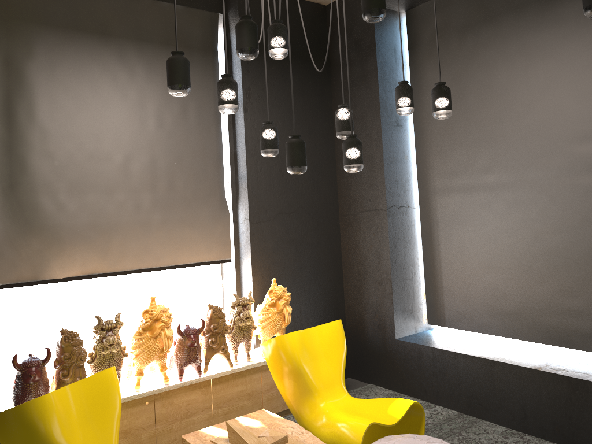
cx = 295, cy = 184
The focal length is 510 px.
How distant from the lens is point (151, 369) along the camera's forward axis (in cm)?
398

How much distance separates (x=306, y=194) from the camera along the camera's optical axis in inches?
203

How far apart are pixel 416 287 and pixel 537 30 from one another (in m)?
2.52

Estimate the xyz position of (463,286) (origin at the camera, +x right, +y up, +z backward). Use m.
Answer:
(1.53, -0.93, -4.67)

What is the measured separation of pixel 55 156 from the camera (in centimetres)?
396

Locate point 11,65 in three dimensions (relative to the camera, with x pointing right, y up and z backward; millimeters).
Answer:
(-2130, 897, -3825)

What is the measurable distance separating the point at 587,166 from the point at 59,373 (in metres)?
3.97

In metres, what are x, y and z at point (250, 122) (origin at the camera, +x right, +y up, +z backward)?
(-0.43, 0.58, -4.81)

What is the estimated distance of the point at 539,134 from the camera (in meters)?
4.09

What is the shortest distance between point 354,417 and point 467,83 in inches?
118

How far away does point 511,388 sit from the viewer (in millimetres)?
3852

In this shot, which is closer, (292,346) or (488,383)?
(292,346)

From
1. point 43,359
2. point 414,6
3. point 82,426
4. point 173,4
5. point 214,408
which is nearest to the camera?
point 82,426

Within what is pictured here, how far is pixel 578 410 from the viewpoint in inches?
136

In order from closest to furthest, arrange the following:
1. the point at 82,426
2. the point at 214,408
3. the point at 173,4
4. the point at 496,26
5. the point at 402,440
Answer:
the point at 82,426
the point at 402,440
the point at 214,408
the point at 496,26
the point at 173,4

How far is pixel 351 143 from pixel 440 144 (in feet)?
6.66

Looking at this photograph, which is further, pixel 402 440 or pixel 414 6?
pixel 414 6

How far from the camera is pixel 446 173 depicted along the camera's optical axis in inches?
189

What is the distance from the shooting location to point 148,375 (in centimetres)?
398

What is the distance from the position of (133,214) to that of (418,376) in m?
2.87

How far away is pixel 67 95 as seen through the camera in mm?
4054

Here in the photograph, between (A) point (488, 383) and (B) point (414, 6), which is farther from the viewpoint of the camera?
(B) point (414, 6)

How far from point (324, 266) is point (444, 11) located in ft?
8.95
